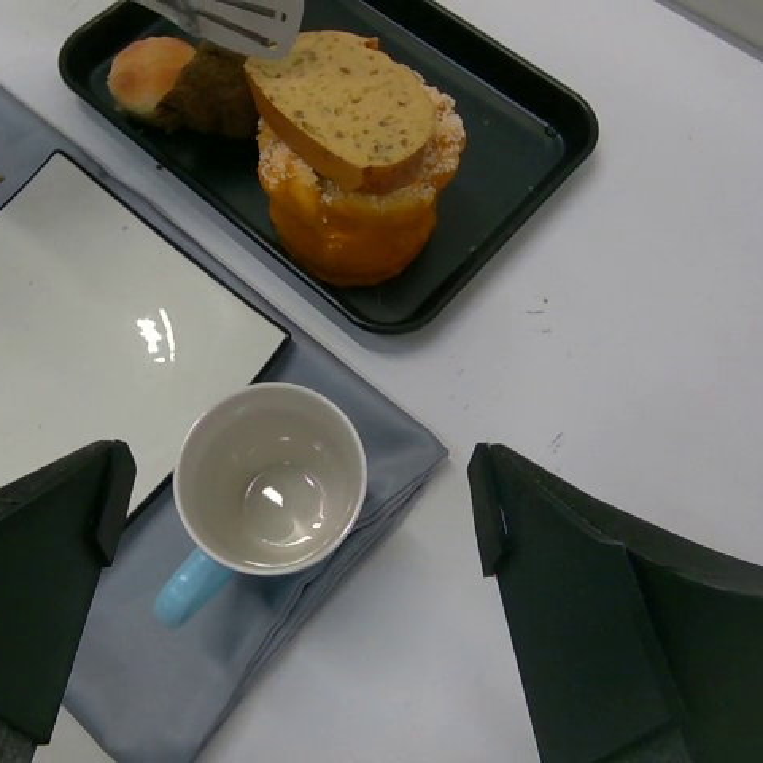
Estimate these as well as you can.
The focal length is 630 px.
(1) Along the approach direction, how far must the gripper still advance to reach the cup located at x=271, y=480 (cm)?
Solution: about 9.8 centimetres
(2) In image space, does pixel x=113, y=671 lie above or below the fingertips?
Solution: below
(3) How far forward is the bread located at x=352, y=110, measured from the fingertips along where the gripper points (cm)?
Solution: about 23.5 centimetres
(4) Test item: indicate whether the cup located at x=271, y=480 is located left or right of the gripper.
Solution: left
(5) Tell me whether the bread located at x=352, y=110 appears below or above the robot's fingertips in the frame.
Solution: above
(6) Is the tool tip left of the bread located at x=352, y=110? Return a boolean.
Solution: true
